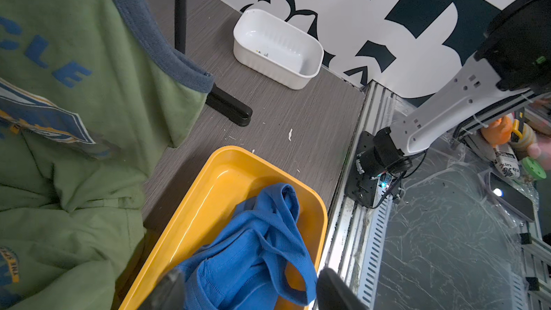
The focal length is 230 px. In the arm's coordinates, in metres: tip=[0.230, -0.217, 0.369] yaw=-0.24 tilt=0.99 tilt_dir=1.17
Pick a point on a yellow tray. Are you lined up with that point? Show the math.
Yellow tray: at (234, 176)
Going straight down, the gripper lands at: (202, 286)
Gap right in the image ≈ 0.055 m
Gap up in the image ≈ 0.192 m
Image right, in the arm's axes = (cos(yaw), sin(yaw)) = (cos(-0.24), sin(-0.24)) = (0.971, -0.238)
Image up, in the arm's axes = (-sin(yaw), cos(yaw)) = (0.238, 0.971)
Move = gap right · image right + gap up · image up = 0.055 · (0.971, -0.238) + 0.192 · (0.238, 0.971) = (0.099, 0.173) m
Target = tip + move = (0.230, -0.217) + (0.099, 0.173) = (0.329, -0.044) m
Length of the move = √(0.099² + 0.173²) = 0.199 m
Lined up (within 0.02 m)? 0.199 ≥ 0.02, so no
